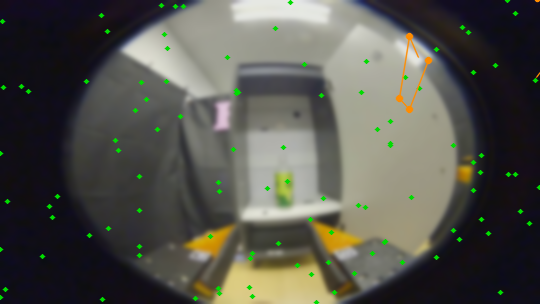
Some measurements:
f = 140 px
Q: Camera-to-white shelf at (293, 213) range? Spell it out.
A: forty centimetres
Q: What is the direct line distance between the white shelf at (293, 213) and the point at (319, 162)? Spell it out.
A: thirty-five centimetres
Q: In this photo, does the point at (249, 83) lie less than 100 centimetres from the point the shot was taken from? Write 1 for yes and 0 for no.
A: 1
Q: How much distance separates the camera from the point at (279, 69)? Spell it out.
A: forty-seven centimetres
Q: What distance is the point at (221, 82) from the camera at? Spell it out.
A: two hundred fifty-six centimetres
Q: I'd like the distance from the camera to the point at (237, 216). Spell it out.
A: thirty-six centimetres
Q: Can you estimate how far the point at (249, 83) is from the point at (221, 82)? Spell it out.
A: two hundred seventy-one centimetres
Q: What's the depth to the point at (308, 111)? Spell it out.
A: seventy-two centimetres
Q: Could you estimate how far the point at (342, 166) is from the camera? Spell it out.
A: forty-one centimetres
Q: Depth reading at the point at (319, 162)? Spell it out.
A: sixty-five centimetres
